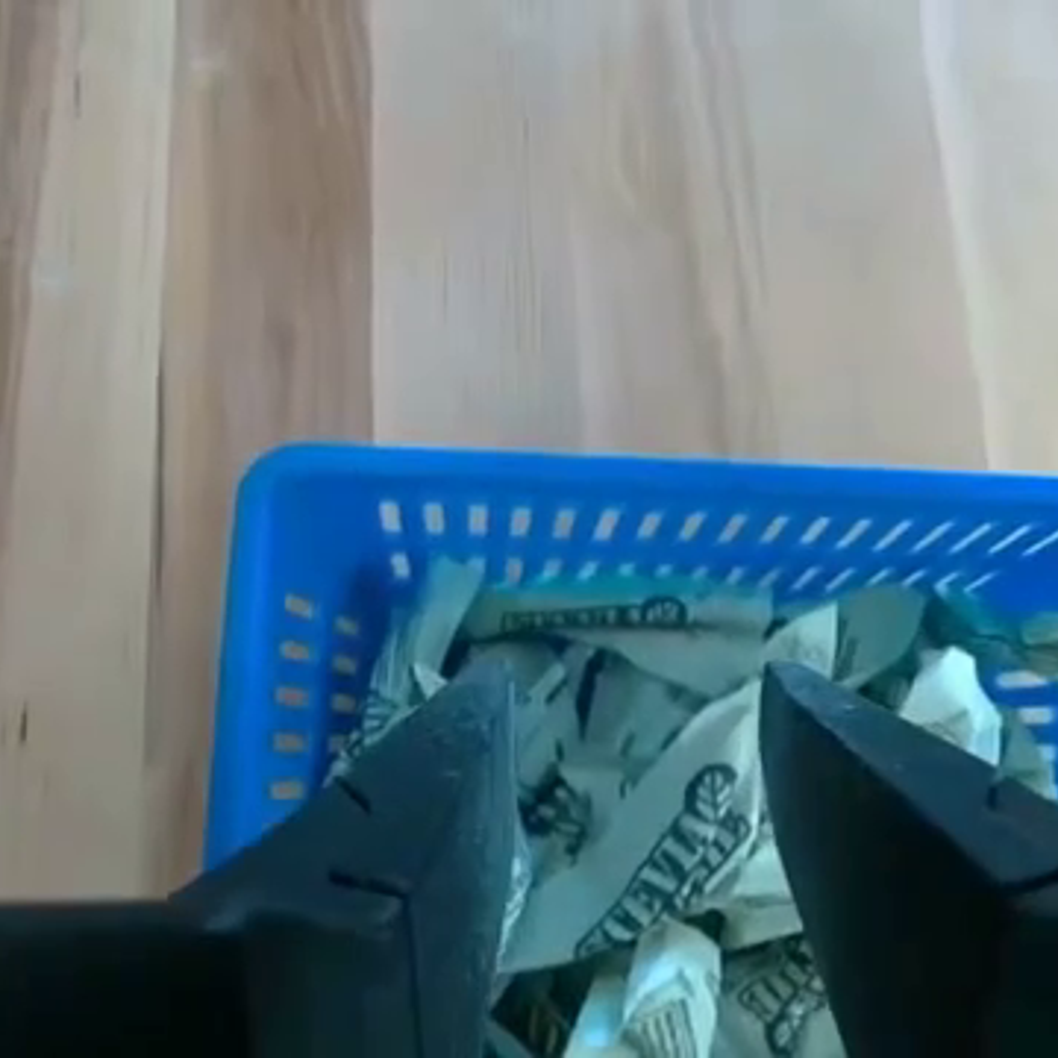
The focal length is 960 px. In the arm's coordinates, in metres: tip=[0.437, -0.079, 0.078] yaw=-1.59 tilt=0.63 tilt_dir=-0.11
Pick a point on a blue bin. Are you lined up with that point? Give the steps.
Blue bin: at (357, 512)
Where the gripper would land if lowered straight down: (602, 732)
Gap right in the picture ≈ -0.042 m
Gap up in the picture ≈ 0.033 m
Picture right, in the arm's axes = (cos(yaw), sin(yaw)) = (cos(-1.59), sin(-1.59)) = (-0.019, -1.000)
Picture up, in the arm's axes = (-sin(yaw), cos(yaw)) = (1.000, -0.019)
Move = gap right × picture right + gap up × picture up = -0.042 × (-0.019, -1.000) + 0.033 × (1.000, -0.019) = (0.034, 0.041) m
Goal = tip + move = (0.437, -0.079) + (0.034, 0.041) = (0.471, -0.038) m
Distance to move = √(0.034² + 0.041²) = 0.053 m
Lined up (within 0.02 m)? 0.053 ≥ 0.02, so no
